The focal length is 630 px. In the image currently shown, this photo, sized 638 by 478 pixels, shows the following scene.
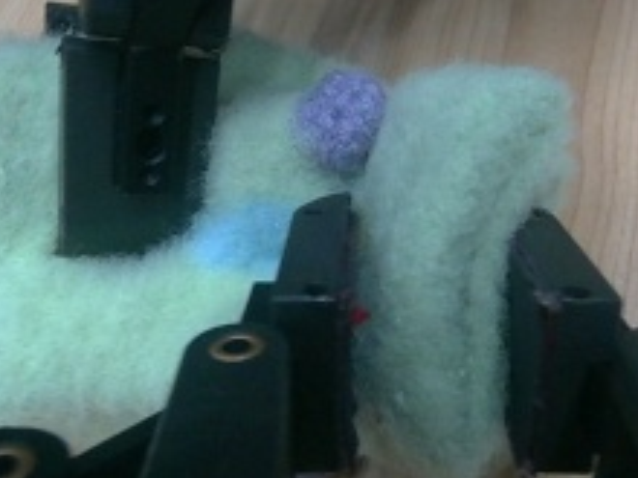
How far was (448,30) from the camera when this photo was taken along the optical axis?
0.157 m

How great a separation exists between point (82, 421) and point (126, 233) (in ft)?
0.092

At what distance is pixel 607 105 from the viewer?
13.1cm

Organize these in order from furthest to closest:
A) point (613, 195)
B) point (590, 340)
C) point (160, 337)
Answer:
point (613, 195)
point (160, 337)
point (590, 340)

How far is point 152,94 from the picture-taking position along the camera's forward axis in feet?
0.328

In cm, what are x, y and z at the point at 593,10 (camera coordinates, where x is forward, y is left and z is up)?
(14.4, -6.5, 5.4)

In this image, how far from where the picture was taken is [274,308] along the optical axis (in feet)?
0.244

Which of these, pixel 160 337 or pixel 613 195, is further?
pixel 613 195

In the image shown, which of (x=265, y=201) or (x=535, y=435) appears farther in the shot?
(x=265, y=201)

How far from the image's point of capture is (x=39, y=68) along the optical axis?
11.4cm

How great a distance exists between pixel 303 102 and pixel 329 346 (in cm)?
5.6

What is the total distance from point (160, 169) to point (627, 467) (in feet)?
0.248

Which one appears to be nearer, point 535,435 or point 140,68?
point 535,435

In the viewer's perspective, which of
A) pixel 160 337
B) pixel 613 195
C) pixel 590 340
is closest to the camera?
pixel 590 340

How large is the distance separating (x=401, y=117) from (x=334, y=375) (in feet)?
0.139

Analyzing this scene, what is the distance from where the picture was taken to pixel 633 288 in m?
0.112

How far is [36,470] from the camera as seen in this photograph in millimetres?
58

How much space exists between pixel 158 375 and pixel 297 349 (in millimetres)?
26

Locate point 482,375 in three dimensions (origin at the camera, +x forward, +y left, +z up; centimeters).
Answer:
(8.4, -2.2, -1.8)

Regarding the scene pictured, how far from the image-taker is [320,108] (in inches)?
4.01

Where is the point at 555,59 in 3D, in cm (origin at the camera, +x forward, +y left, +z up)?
(14.2, -5.5, 4.2)

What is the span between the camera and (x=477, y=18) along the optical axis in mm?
156

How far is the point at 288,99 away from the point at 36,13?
0.153 meters
